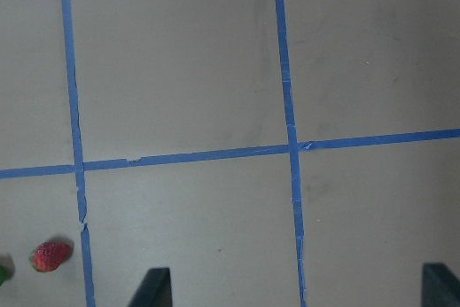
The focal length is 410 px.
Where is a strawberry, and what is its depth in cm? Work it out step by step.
Pixel: (50, 254)
Opposite edges: (41, 244), (59, 265)
Span in pixels = √((59 - 41)² + (265 - 244)²) = 28 px
Actual span ≈ 3.0 cm
Distance = focal length × actual span / span in pixels = 410 × 3.0 / 28 = 43.9 cm
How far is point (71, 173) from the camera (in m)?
0.46
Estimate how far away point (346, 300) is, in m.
0.47
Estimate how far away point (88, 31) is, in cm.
46.3
